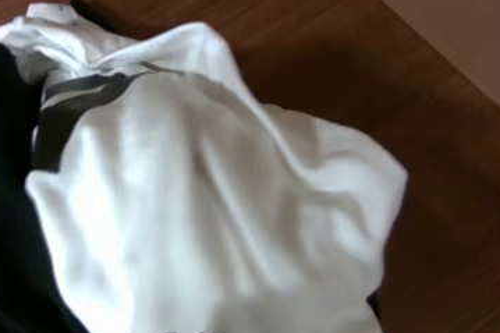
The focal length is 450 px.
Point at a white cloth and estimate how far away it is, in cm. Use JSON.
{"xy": [217, 204], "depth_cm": 15.1}
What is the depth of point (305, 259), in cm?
14.3
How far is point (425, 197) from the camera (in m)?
0.226
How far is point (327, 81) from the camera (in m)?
0.254
